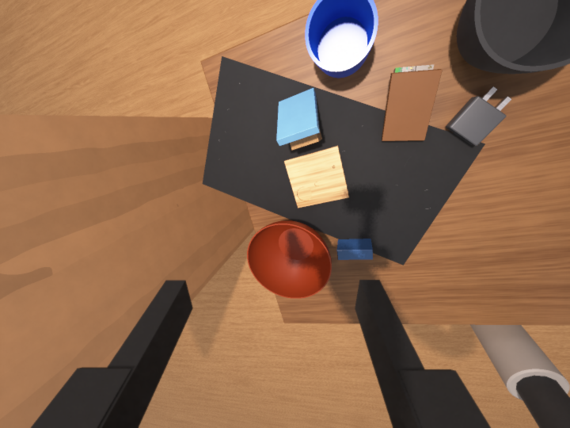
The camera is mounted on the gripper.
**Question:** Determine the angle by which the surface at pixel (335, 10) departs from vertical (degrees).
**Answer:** 3

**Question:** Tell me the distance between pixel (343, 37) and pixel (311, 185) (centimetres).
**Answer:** 21

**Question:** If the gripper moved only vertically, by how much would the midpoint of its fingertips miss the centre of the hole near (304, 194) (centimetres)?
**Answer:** 4

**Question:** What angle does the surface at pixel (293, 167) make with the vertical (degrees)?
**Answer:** 90

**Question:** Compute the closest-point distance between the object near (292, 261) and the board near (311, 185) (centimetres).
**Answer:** 3

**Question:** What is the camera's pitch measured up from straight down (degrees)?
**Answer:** 26

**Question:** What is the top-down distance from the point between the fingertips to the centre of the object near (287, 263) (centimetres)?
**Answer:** 14

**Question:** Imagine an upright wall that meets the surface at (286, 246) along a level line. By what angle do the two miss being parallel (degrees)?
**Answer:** 90

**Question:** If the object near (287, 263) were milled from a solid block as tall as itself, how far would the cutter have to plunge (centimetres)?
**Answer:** 7

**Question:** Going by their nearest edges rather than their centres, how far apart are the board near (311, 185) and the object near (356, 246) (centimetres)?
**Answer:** 8

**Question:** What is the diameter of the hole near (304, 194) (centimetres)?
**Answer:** 3

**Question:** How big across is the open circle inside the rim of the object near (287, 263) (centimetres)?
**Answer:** 15

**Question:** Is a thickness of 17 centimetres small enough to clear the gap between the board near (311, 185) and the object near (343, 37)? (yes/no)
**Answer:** No

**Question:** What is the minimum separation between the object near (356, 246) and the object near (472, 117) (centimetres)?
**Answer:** 20

